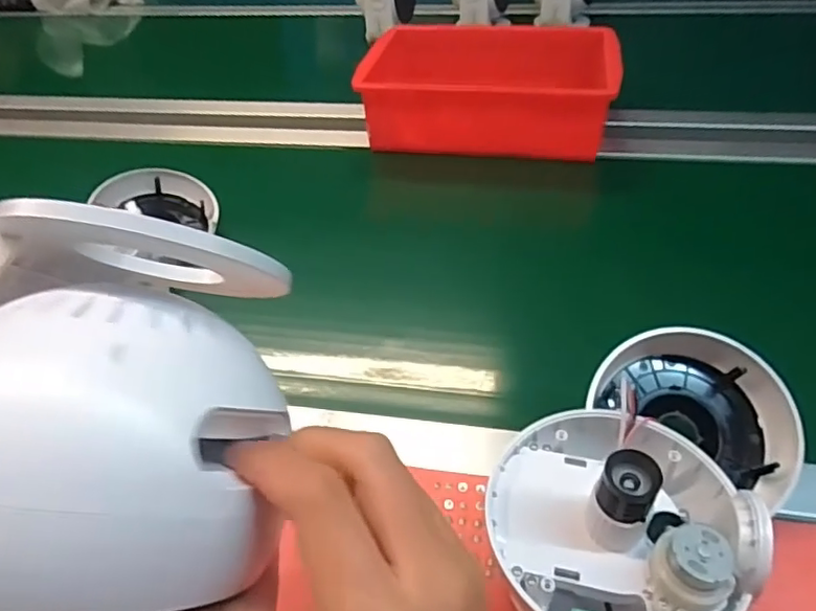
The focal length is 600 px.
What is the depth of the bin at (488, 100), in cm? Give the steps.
Edges: (351, 87), (619, 92)
True size ≈ 33.5 cm
Apparent size = √((619 − 351)² + (92 − 87)²) = 268 px
Depth = focal length × true size ÷ apparent size = 600 × 33.5 ÷ 268 = 75.0 cm
